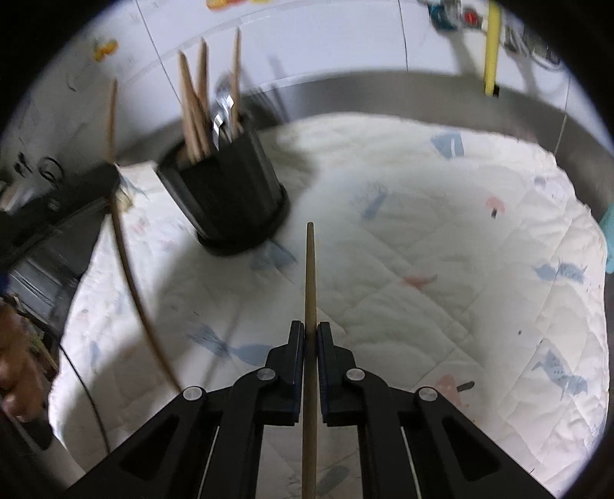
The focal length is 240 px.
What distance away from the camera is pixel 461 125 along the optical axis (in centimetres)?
23.5

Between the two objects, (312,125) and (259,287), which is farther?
(312,125)

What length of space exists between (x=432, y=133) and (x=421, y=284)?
20.2 centimetres

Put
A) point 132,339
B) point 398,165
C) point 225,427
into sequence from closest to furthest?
point 225,427 < point 132,339 < point 398,165

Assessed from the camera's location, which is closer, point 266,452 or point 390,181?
point 266,452

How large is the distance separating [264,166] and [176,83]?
0.796ft

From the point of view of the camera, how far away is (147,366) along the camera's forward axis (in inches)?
6.99

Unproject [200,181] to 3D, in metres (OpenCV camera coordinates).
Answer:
(-0.083, -0.064, 0.160)

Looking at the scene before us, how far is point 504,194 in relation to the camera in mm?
194

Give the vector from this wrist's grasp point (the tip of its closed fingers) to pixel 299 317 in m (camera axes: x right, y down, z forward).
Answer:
(-0.008, 0.004, 0.050)

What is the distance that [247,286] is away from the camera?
0.674ft

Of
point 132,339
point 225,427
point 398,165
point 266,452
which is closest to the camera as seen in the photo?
point 225,427

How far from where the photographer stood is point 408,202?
22.0 cm

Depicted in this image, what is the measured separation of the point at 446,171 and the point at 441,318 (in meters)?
0.182

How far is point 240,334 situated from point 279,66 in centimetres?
32.0

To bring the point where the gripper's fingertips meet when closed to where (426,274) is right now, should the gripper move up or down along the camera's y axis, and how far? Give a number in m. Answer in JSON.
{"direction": "up", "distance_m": 0.029}

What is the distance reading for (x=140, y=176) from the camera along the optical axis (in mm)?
333

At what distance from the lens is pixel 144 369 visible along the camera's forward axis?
0.578 feet

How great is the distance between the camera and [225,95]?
189 mm

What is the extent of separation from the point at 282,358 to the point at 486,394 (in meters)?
0.147

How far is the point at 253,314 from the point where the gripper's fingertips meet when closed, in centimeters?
7.6

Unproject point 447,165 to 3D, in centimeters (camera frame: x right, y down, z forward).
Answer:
(17.0, -12.2, 23.4)

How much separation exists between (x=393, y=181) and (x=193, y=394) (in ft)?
0.854

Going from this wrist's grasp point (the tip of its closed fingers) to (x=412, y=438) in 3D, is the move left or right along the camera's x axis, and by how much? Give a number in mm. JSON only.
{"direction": "right", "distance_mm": 32}

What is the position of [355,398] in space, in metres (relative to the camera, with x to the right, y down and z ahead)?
(0.016, 0.046, 0.070)

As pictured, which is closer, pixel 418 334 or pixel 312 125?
pixel 418 334

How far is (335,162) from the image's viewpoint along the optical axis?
27.8 centimetres
